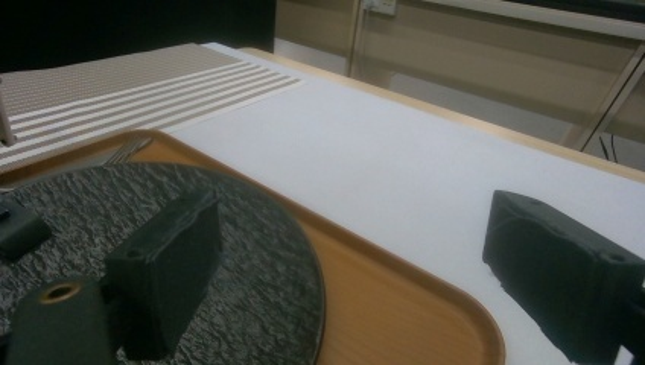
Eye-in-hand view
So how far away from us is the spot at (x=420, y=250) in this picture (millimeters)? It's about 265 mm away.
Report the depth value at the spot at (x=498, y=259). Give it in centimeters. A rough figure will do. It's roughly 8 cm from the lens.
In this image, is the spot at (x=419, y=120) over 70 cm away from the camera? No
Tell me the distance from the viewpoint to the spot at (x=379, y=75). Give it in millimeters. Estimated at 1455 mm.
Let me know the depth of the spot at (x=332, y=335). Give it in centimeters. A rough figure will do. About 20 cm from the camera.
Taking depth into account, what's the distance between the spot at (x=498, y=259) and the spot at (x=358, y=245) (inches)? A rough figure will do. It comes to 7 in.
